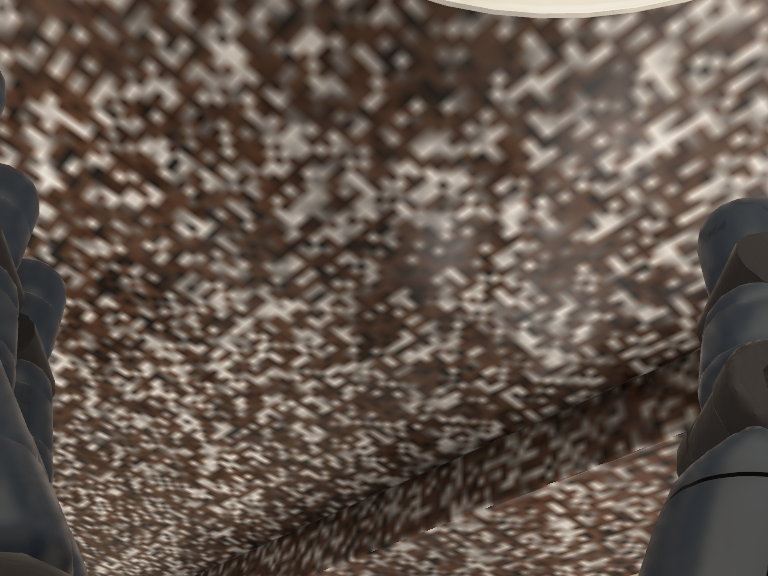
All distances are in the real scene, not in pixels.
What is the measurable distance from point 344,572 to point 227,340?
0.163 m

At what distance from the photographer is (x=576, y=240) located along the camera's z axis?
24.5 centimetres

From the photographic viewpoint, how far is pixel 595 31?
193 millimetres

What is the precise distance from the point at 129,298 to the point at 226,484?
15.1 cm

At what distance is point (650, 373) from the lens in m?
0.288

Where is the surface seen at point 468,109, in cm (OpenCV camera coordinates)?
(2.7, -5.7, 21.3)

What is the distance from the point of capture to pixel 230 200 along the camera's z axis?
0.247 meters

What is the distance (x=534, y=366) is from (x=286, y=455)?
14.9 centimetres

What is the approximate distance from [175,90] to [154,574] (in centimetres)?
39.9

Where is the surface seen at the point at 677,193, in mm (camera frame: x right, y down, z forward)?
(100, -32, 228)

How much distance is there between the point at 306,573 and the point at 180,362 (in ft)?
0.513

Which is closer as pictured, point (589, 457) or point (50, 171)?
point (50, 171)

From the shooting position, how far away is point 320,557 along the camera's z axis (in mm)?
384

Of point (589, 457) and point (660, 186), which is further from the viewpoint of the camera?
point (589, 457)

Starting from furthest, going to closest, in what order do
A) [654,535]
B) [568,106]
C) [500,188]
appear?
[500,188] > [568,106] > [654,535]

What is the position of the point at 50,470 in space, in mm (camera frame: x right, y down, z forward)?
(-55, 30, 109)

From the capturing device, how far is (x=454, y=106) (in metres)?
0.213

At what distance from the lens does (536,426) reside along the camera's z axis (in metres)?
0.319

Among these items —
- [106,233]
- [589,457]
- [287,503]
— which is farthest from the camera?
[287,503]

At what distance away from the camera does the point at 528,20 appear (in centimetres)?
19.2

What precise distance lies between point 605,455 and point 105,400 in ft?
0.802

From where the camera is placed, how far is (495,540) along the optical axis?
0.335 meters

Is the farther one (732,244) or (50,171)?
(50,171)
